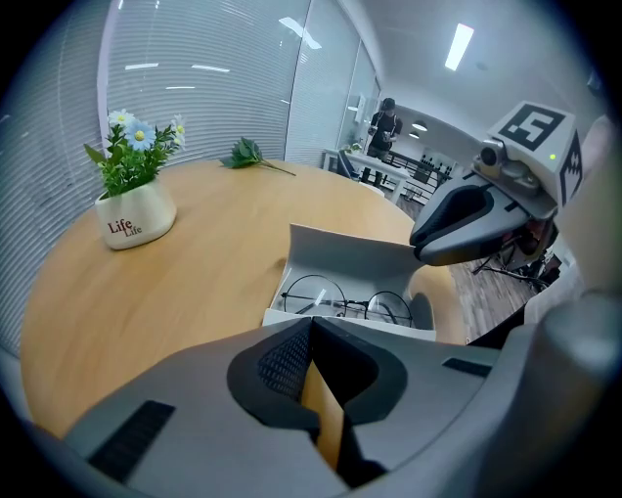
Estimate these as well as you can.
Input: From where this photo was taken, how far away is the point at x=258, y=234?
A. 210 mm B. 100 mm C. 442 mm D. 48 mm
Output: A
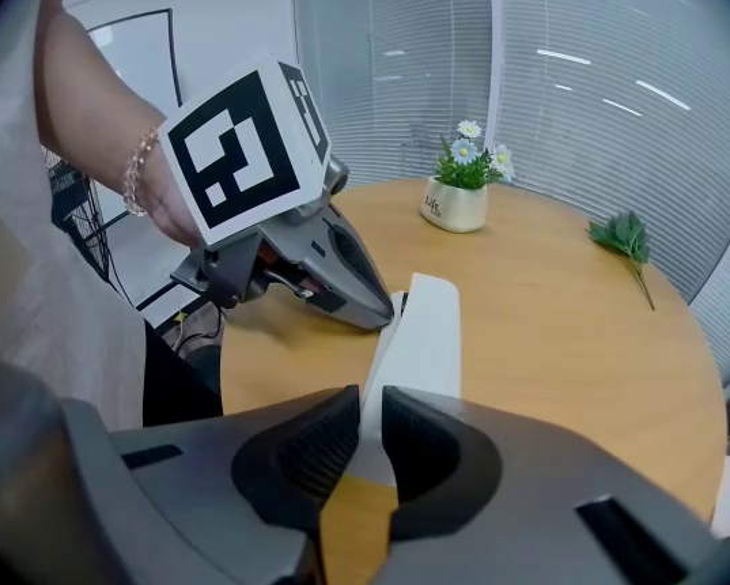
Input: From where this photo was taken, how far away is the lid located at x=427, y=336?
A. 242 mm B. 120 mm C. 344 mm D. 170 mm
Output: D
